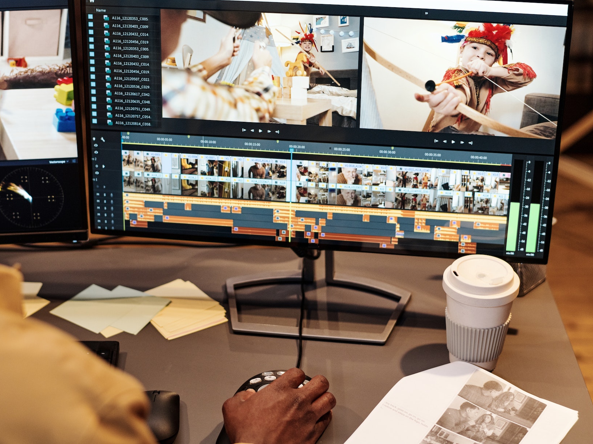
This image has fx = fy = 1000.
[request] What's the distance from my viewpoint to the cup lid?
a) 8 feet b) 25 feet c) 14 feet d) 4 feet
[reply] d) 4 feet
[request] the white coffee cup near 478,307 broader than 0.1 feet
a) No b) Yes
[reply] b) Yes
